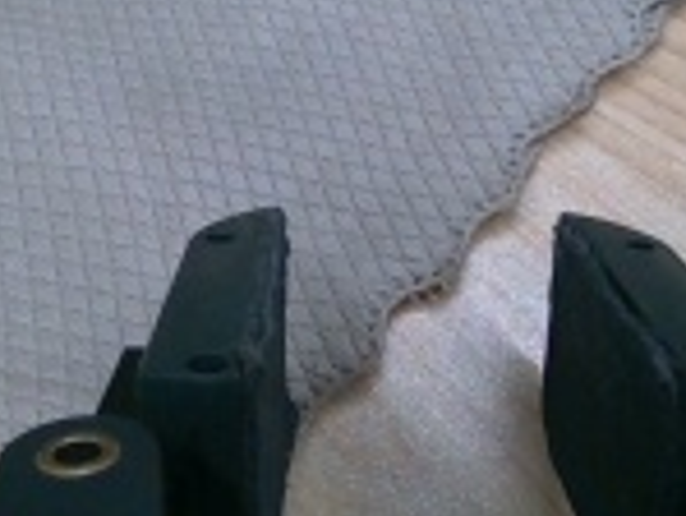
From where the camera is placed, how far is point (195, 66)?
135 mm

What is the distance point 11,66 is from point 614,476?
9.8cm

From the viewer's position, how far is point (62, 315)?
0.117 metres

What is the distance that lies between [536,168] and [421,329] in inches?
1.08

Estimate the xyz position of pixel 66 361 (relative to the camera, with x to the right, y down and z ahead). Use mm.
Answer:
(-32, 12, 114)

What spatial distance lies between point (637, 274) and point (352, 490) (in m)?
0.040

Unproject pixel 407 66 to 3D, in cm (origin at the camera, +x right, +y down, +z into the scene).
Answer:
(0.9, -2.6, 13.4)

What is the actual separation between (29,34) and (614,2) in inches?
3.21

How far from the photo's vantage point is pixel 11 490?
63 millimetres

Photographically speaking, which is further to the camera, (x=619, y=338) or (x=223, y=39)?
(x=223, y=39)

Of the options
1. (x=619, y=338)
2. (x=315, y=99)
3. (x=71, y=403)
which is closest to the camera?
(x=619, y=338)

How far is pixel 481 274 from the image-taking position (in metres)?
0.119

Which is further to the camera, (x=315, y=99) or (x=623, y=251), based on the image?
(x=315, y=99)

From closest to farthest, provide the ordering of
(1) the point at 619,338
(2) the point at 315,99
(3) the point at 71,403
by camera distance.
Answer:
(1) the point at 619,338, (3) the point at 71,403, (2) the point at 315,99

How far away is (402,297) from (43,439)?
5.7 cm

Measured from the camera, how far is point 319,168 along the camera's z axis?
0.415 ft

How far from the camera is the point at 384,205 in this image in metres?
0.124

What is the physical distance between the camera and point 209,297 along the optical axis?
0.081 meters

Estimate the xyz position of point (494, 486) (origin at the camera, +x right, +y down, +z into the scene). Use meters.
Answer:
(0.016, 0.024, 0.106)

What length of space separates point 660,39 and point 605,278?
0.066 m

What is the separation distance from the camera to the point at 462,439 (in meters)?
0.109

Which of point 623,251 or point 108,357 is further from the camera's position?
point 108,357

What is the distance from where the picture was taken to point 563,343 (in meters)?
0.090
